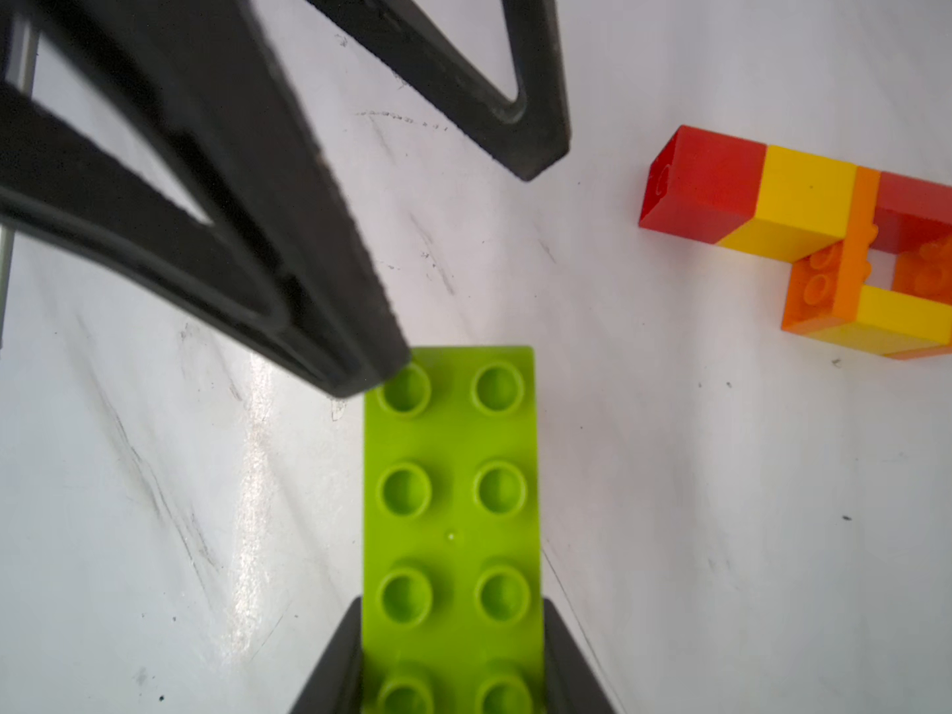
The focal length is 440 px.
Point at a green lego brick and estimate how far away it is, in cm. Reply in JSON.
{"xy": [453, 604], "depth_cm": 7.5}
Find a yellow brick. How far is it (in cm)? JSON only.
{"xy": [797, 224], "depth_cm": 19.0}
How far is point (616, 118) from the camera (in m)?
0.23
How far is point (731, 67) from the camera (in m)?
0.23
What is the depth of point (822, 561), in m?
0.21
